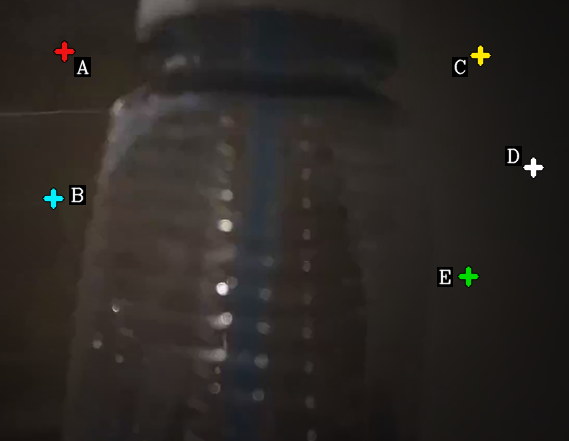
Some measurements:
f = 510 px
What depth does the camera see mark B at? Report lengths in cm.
That's 22.9cm.
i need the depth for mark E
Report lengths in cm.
60.4cm or so.
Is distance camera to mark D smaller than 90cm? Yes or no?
Yes
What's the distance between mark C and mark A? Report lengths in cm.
About 51.2cm, straight-line.
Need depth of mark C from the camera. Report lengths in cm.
It's 62.7cm away.
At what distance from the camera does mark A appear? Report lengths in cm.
26.1cm or so.
